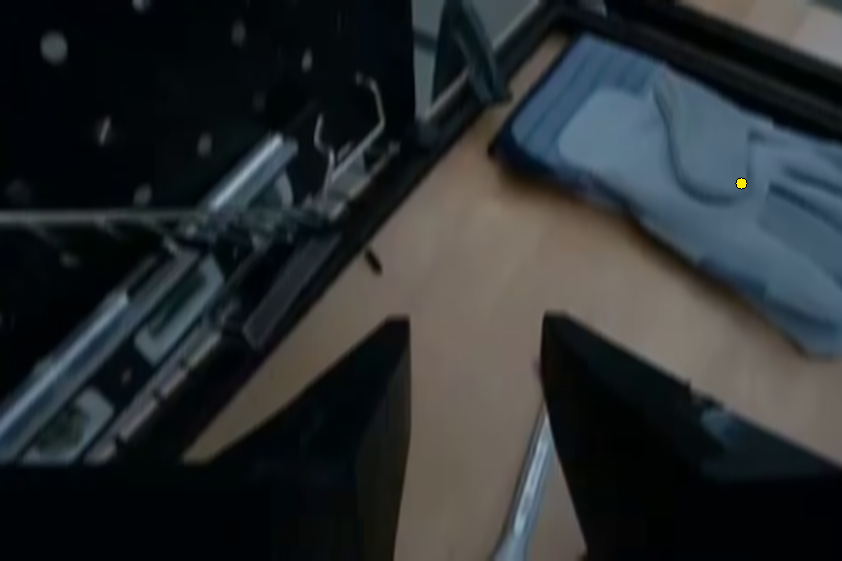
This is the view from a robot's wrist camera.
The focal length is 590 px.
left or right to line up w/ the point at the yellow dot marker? right
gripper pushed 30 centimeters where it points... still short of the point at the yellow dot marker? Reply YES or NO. NO
